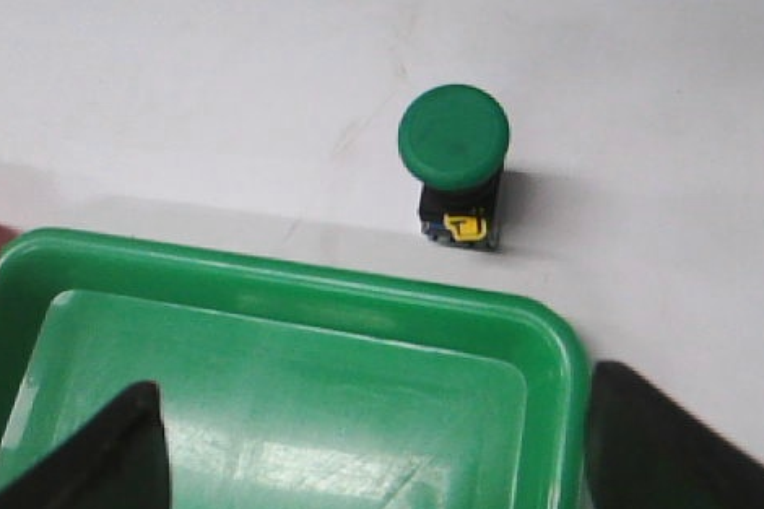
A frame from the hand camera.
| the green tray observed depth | 31.5 centimetres |
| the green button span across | 3.7 centimetres |
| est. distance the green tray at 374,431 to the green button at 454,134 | 12.4 centimetres |
